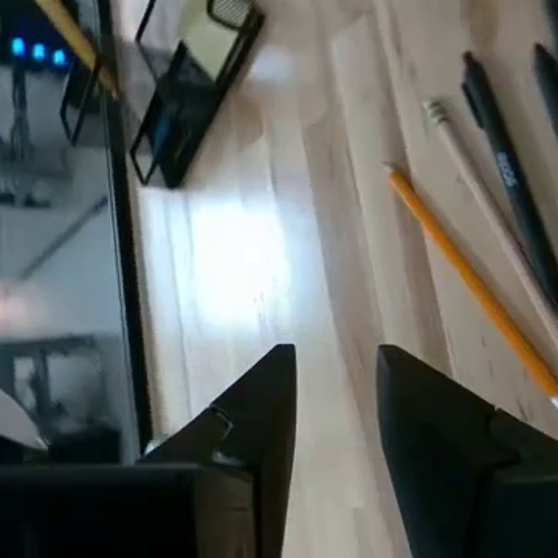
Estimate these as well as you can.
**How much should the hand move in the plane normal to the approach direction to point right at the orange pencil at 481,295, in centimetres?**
Move the gripper 8.5 cm right and 4.1 cm down.

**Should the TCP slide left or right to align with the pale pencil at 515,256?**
Right, as far as I can tell.

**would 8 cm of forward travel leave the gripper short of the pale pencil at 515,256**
Yes.

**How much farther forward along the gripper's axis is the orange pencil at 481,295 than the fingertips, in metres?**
About 0.150 m, forward only.

